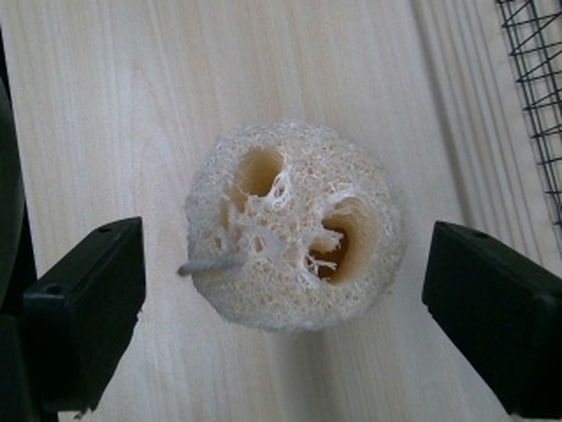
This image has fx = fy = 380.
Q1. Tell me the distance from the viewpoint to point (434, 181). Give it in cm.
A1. Approx. 18.3 cm.

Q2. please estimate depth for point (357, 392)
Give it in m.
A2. Approx. 0.177 m.

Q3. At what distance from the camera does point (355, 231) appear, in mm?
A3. Approx. 103 mm.

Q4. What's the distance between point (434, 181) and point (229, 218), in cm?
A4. Approx. 12.0 cm.

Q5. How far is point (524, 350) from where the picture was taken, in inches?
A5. Approx. 2.8 in.

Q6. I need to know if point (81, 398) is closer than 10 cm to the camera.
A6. Yes.

